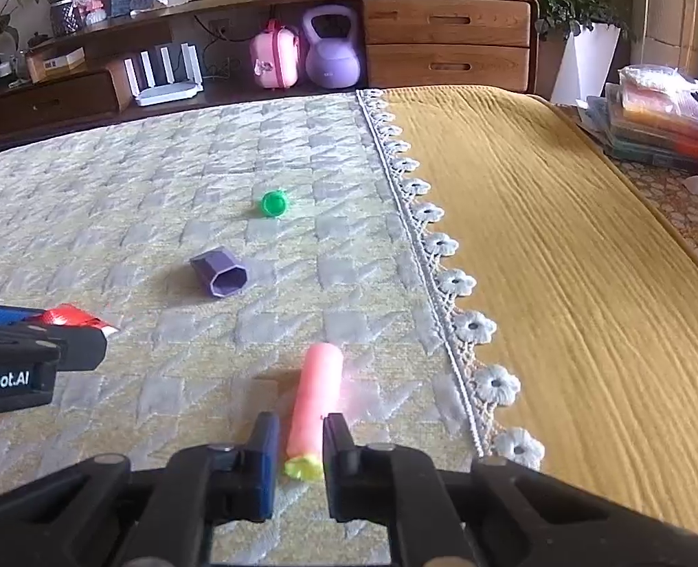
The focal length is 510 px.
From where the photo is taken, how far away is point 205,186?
368 millimetres

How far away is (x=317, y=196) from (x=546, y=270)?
159 millimetres

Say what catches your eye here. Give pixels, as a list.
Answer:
- pink cylinder [312, 407]

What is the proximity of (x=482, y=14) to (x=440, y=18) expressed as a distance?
0.126 meters

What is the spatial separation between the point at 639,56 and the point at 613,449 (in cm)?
165.9

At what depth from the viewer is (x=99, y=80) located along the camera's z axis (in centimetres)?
147.7

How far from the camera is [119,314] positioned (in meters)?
0.260

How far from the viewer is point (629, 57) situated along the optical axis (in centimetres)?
143.4

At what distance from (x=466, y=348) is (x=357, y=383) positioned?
53 millimetres

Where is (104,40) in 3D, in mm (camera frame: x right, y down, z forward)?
(-843, -874, 1521)

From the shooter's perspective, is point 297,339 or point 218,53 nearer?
point 297,339

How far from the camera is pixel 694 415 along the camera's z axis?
188mm

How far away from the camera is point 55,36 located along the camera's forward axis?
1513 mm

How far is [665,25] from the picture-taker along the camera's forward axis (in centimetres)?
121.7

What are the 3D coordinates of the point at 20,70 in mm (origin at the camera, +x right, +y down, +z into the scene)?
(-1165, -794, 1461)

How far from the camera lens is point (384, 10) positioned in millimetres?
1334

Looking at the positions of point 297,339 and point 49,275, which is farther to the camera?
point 49,275

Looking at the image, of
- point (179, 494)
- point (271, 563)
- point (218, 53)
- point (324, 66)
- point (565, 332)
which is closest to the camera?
point (179, 494)
